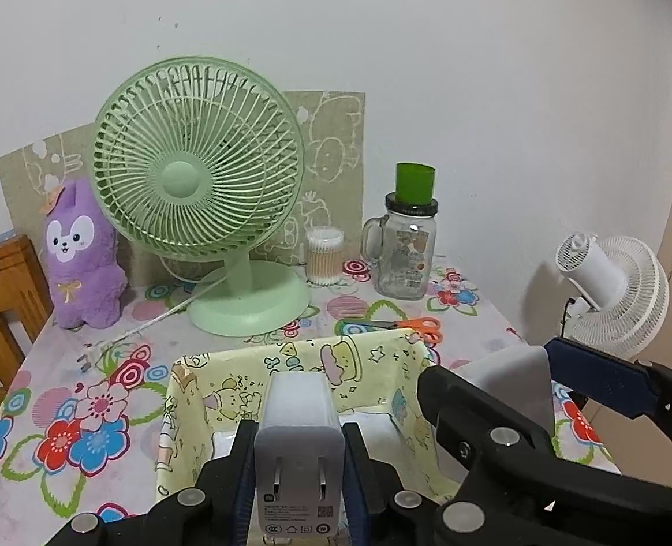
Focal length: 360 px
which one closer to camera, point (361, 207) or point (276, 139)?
Point (276, 139).
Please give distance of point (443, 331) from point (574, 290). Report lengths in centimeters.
41.4 centimeters.
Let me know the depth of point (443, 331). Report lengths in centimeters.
44.7 centimeters.
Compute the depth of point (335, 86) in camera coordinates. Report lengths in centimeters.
48.5 centimeters.
